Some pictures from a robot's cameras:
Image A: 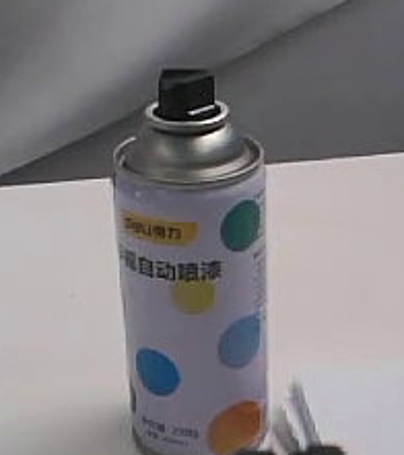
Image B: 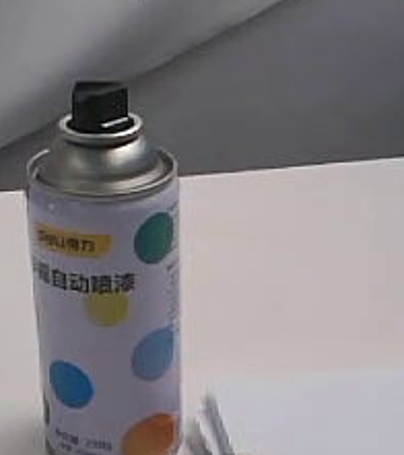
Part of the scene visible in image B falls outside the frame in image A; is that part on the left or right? Right.
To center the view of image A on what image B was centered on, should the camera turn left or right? Right.
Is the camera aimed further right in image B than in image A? Yes.
